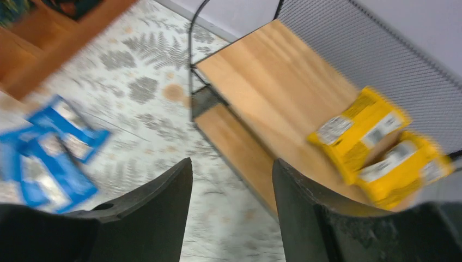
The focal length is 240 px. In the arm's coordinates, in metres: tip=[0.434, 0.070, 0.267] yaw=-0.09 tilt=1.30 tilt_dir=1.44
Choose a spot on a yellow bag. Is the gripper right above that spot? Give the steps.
Yellow bag: pixel (348, 136)
Spot straight below the gripper: (209, 210)
Gap right in the image ≈ 0.132 m
Gap up in the image ≈ 0.053 m
Image right, in the arm's axes = (cos(yaw), sin(yaw)) = (cos(-0.09), sin(-0.09)) = (0.996, -0.090)
Image up, in the arm's axes = (-sin(yaw), cos(yaw)) = (0.090, 0.996)
Move = gap right · image right + gap up · image up = 0.132 · (0.996, -0.090) + 0.053 · (0.090, 0.996) = (0.136, 0.041) m
Target = tip + move = (0.434, 0.070) + (0.136, 0.041) = (0.570, 0.111) m
Distance to move = √(0.136² + 0.041²) = 0.142 m
Lined up (within 0.02 m)? 0.142 ≥ 0.02, so no
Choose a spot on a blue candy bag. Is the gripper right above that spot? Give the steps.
Blue candy bag: pixel (84, 139)
Spot straight below the gripper: (209, 210)
Gap right in the image ≈ -0.212 m
Gap up in the image ≈ 0.105 m
Image right, in the arm's axes = (cos(yaw), sin(yaw)) = (cos(-0.09), sin(-0.09)) = (0.996, -0.090)
Image up, in the arm's axes = (-sin(yaw), cos(yaw)) = (0.090, 0.996)
Move = gap right · image right + gap up · image up = -0.212 · (0.996, -0.090) + 0.105 · (0.090, 0.996) = (-0.202, 0.124) m
Target = tip + move = (0.434, 0.070) + (-0.202, 0.124) = (0.232, 0.194) m
Distance to move = √((-0.202)² + 0.124²) = 0.237 m
Lined up (within 0.02 m)? 0.237 ≥ 0.02, so no
